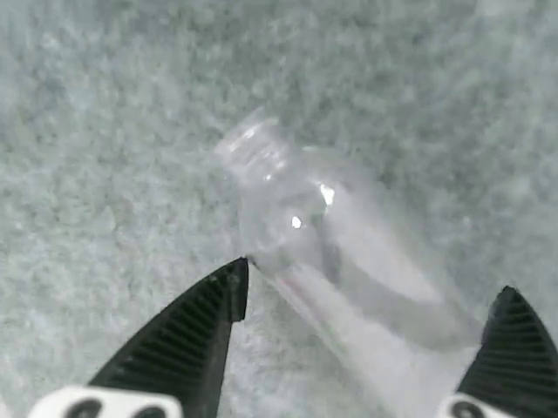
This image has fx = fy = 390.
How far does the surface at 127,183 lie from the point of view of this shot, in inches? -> 6.1 in.
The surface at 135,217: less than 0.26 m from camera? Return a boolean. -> True
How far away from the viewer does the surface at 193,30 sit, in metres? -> 0.136 m.
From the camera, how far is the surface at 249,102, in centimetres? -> 14.2 cm.
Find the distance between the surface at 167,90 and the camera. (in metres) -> 0.143 m.
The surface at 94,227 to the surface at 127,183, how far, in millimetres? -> 25 mm.
